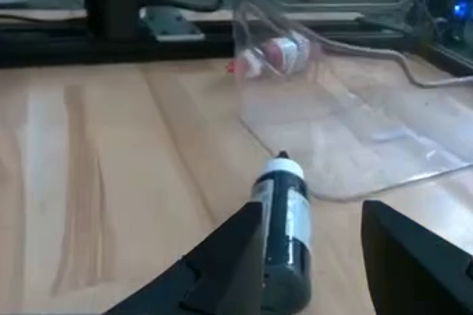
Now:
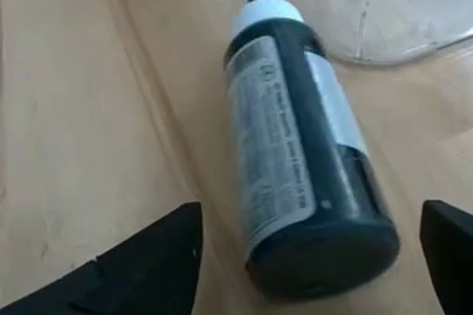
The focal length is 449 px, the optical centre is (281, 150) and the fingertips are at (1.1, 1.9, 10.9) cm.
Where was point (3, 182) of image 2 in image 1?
[116, 246]
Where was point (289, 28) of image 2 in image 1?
[284, 175]
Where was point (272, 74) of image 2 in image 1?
[266, 199]
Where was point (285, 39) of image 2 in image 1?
[280, 181]
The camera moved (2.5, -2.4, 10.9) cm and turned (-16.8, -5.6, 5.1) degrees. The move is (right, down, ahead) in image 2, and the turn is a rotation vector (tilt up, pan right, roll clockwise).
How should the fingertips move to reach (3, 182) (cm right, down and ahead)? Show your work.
In image 1: (116, 246)
Lens distortion: small
Without the rotation = (116, 246) rotated by (16.8, 5.6, -5.1) degrees = (170, 124)
Disparity in x = 170 - 3 = 167 px
Pixels from centre = 170 - 281 = -111 px
Depth = (focal length · move right - pixels from centre · move ahead) / disparity = (449 · 2.5 - (-111) · 10.9) / 167 = (1122.5 - (-1209.9)) / 167 = 2332.4 / 167 = 14.0 cm
Right of the camera = (x - centre x) · depth / focal length = (3 - 281) · 14.0 / 449 = -8.7 cm
Down from the camera = (y - centre y) · depth / focal length = (182 - 150) · 14.0 / 449 = 1.0 cm
From the fingertips = (right, down, depth) - fingertips = (-8.7, 1.0, 14.0) - (1.1, 1.9, 10.9) = (-9.8, -0.9, 3.1) cm
If I closed now, would that point be between the fingertips? no
